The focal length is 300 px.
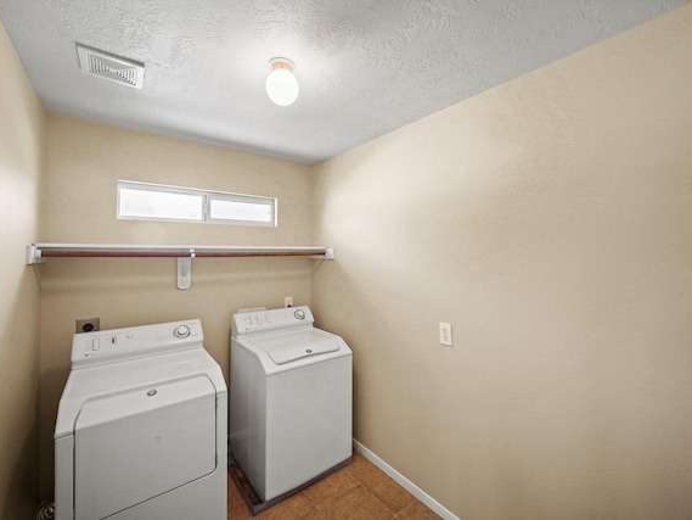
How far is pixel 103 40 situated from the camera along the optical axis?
4.00ft

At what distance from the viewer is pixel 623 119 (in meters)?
1.13

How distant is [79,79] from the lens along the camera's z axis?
1.50m

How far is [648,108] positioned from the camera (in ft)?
3.55

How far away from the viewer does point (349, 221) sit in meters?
2.48

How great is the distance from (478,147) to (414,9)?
78 cm

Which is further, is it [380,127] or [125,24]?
[380,127]

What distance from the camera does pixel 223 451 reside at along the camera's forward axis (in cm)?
158

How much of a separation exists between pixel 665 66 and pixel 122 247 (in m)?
2.62

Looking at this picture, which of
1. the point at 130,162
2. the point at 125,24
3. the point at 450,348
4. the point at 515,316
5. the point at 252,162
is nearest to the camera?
the point at 125,24

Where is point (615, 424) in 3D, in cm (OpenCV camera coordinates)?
(106, 64, 116)

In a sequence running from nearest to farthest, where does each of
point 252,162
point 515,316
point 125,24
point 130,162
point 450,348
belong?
point 125,24 < point 515,316 < point 450,348 < point 130,162 < point 252,162

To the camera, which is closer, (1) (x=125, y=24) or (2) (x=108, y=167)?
(1) (x=125, y=24)

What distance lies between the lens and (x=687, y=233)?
101 centimetres

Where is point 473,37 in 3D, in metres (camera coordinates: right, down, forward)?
(0.51, -0.88, 1.18)

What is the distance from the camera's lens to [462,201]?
168 centimetres

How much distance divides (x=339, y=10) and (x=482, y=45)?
61 centimetres

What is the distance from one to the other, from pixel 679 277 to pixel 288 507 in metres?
2.24

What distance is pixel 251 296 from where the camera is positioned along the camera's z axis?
2.57 m

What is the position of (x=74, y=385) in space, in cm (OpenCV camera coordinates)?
(-134, 62, 152)

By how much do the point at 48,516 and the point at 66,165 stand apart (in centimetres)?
200

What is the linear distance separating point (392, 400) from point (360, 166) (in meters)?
1.75

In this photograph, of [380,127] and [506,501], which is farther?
[380,127]
